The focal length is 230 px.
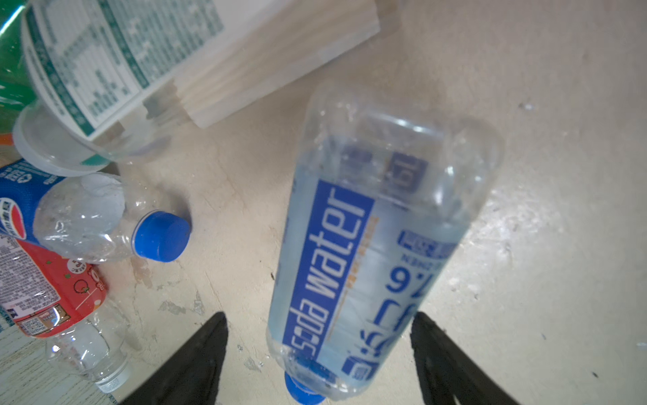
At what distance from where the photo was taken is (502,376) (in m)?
0.129

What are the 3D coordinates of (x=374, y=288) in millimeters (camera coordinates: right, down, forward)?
(17, 26, 72)

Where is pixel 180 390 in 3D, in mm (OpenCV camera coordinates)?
(-40, 51, 66)

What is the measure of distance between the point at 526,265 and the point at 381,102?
0.099m

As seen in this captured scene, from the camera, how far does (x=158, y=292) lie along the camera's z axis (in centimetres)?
22.4

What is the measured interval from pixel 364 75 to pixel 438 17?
3.3cm

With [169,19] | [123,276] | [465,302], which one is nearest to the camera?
[169,19]

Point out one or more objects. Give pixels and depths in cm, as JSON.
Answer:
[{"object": "soda bottle", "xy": [350, 253], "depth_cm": 7.0}]

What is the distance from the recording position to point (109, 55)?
0.233 feet

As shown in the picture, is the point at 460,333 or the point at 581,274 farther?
the point at 460,333

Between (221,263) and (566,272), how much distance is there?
0.669 feet

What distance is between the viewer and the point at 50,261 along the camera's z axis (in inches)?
8.27

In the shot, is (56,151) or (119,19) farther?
(56,151)

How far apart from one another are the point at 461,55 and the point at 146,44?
0.111m

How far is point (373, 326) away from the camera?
0.079 meters

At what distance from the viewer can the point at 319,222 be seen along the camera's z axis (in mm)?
70

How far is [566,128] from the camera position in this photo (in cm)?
8.8

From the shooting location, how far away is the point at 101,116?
0.271 feet
